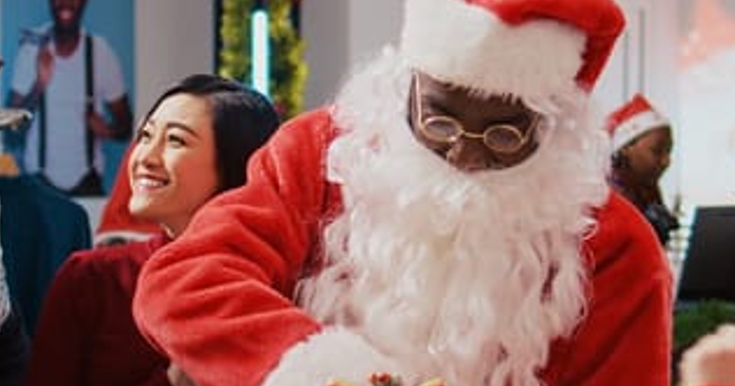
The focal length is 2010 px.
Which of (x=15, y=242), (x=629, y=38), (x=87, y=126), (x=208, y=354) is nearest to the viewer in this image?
(x=208, y=354)

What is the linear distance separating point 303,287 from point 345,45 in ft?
25.1

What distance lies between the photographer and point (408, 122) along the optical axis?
2.41 meters

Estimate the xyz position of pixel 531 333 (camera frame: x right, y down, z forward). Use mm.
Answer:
(189, 162, 2317)

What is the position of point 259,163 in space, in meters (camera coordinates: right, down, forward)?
(-0.13, -0.04, 2.44)

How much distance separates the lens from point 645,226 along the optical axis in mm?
2426

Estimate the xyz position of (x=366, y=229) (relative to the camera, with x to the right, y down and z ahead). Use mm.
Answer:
(-1, 43, 2400)

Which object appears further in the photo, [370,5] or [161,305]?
[370,5]

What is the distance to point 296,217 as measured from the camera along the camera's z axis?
7.89ft

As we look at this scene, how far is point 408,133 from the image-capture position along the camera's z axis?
240 cm

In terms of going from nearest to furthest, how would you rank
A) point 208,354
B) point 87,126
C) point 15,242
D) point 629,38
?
point 208,354, point 15,242, point 87,126, point 629,38

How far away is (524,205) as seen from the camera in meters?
2.36

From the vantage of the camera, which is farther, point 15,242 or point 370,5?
point 370,5

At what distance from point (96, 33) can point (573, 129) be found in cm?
776

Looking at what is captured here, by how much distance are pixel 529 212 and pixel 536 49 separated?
0.19 m

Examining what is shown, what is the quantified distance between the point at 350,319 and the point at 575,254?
0.28 meters

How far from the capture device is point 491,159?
2.36 meters

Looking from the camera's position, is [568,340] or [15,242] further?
[15,242]

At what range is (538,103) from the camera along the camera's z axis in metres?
2.34

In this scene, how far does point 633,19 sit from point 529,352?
13.4 metres

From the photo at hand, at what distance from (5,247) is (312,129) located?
227 cm

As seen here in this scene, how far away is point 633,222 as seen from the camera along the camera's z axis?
242 cm

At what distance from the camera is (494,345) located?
7.62 ft
